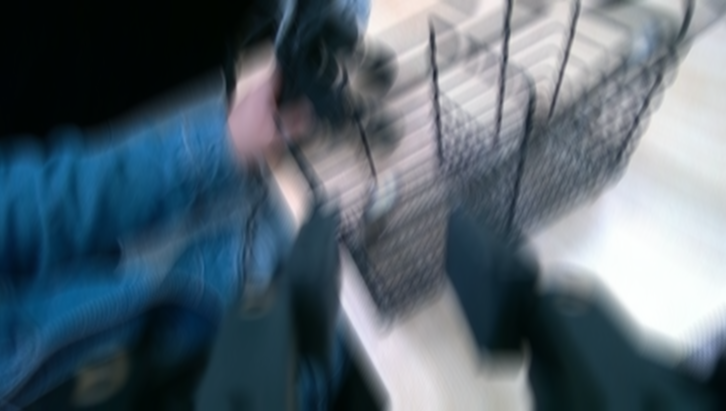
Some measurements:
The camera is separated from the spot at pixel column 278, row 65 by 31.8 cm.
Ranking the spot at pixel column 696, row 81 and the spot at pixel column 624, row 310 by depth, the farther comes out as the spot at pixel column 696, row 81.
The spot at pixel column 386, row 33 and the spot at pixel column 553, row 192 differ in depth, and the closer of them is the spot at pixel column 553, row 192.
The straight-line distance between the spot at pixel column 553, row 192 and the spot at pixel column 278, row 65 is 24.4 cm.
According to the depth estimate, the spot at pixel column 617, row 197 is 27.8 cm from the camera.
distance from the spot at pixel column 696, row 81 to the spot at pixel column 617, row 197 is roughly 14.9 cm
